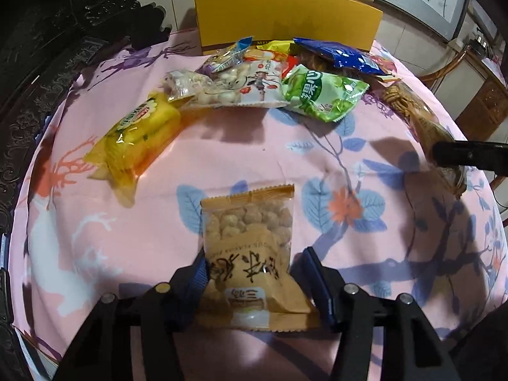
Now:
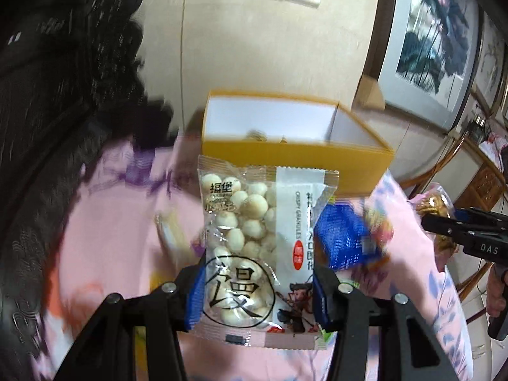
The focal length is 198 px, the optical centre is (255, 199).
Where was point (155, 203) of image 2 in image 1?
[153, 67]
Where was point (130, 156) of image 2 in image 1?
[127, 55]
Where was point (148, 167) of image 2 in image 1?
[145, 54]
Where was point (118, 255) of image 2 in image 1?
[114, 108]
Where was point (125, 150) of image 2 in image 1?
[121, 53]
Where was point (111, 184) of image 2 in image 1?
[109, 75]
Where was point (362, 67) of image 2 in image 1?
out of view
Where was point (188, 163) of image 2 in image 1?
[184, 42]
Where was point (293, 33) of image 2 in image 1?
out of view
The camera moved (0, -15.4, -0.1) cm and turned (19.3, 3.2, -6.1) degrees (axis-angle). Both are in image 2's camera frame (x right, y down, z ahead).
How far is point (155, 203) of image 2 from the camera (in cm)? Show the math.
In image 1: (153, 67)
Lens distortion: too large to triangulate
Depth ≈ 29.7 cm
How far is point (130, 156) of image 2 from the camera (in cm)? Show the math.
In image 1: (127, 55)
Lens distortion: too large to triangulate
Depth ≈ 37.4 cm
